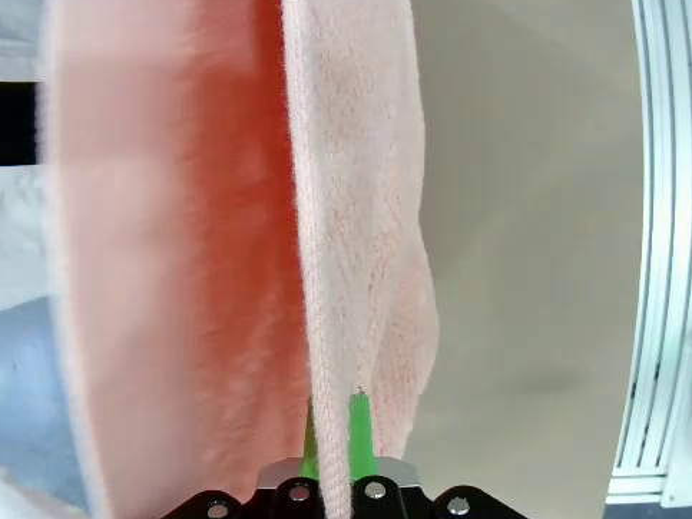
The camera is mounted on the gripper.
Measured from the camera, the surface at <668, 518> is 130.5 centimeters away.
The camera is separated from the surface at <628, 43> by 40.2 centimeters.
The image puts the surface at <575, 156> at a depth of 43.2 centimeters.
